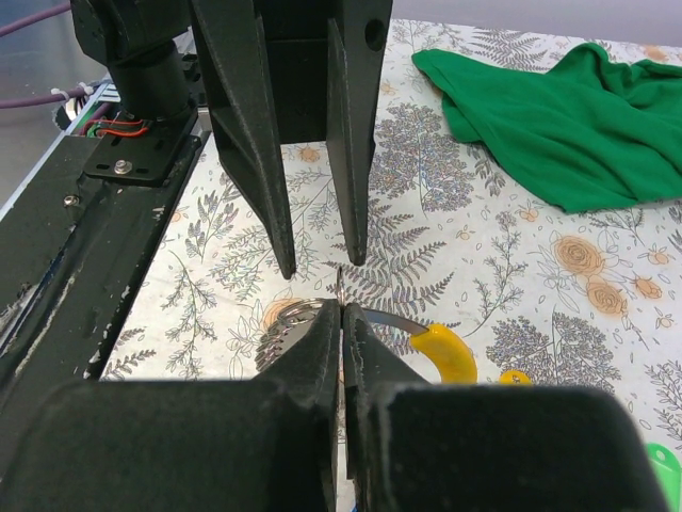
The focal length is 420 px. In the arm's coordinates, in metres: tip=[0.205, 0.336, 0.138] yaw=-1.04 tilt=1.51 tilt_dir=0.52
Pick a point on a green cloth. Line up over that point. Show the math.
Green cloth: pixel (586, 132)
Going straight down, the gripper lands at: (333, 419)
Offset right in the image ≈ 0.221 m
Offset up in the image ≈ 0.238 m
Image right, in the arm's axes = (cos(yaw), sin(yaw)) = (cos(-1.04), sin(-1.04)) = (0.506, -0.862)
Image up, in the arm's axes = (-sin(yaw), cos(yaw)) = (0.862, 0.506)
Move = offset right × image right + offset up × image up = 0.221 × (0.506, -0.862) + 0.238 × (0.862, 0.506) = (0.317, -0.070) m
Target = tip + move = (0.205, 0.336) + (0.317, -0.070) = (0.522, 0.266) m
Distance to move = √(0.317² + (-0.070)²) = 0.325 m
Lined up before the move (within 0.02 m)? 0.325 ≥ 0.02, so no
